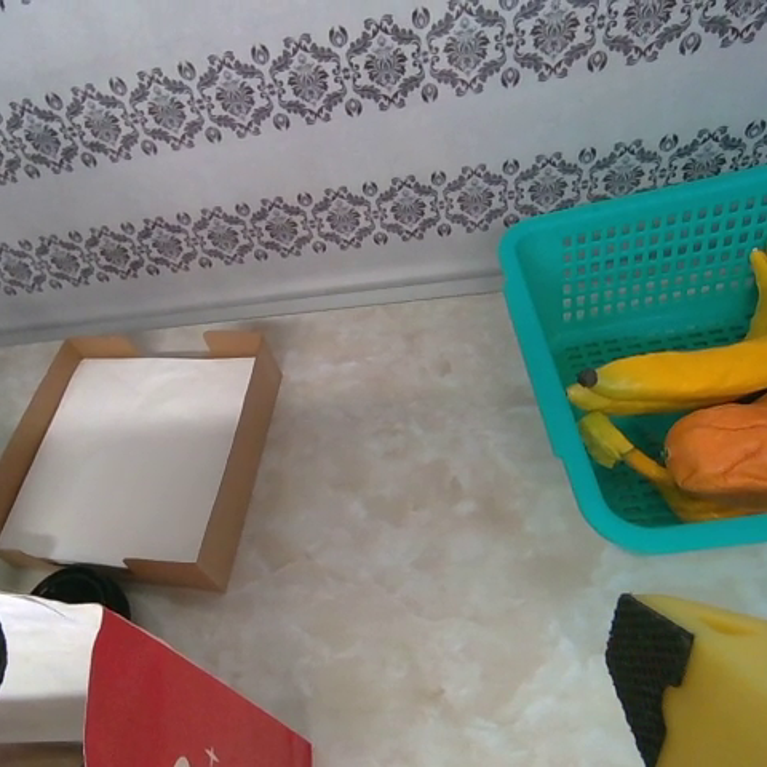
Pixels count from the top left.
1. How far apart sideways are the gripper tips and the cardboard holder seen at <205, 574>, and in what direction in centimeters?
left: 6.8
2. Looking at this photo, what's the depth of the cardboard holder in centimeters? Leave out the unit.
43.8
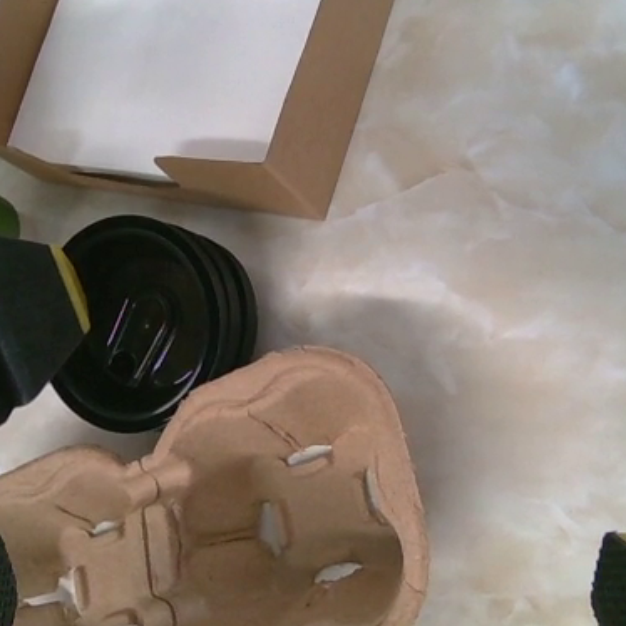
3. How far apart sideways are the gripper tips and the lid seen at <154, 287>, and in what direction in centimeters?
left: 6.6
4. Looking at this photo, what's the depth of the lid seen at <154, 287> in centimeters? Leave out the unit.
29.7
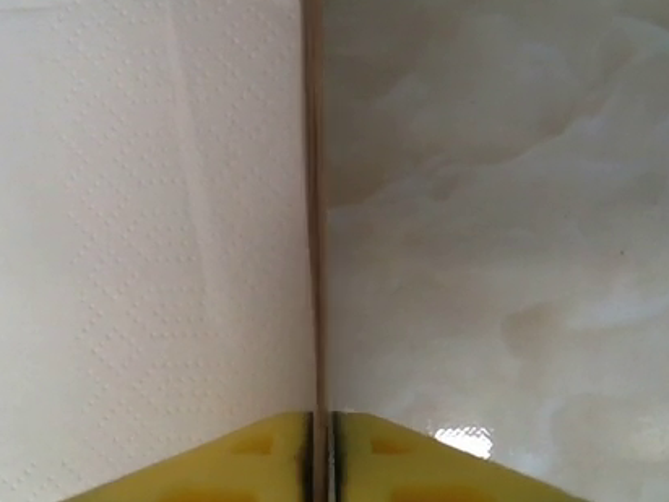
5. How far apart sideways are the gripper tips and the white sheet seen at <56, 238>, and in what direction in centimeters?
left: 5.9
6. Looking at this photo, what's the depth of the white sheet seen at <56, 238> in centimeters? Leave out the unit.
14.0
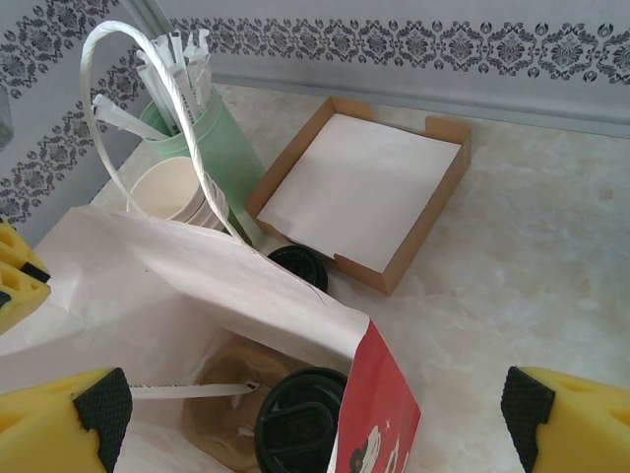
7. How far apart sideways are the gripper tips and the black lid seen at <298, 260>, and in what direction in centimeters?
left: 1.8
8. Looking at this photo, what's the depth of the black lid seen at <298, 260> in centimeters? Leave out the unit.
45.3
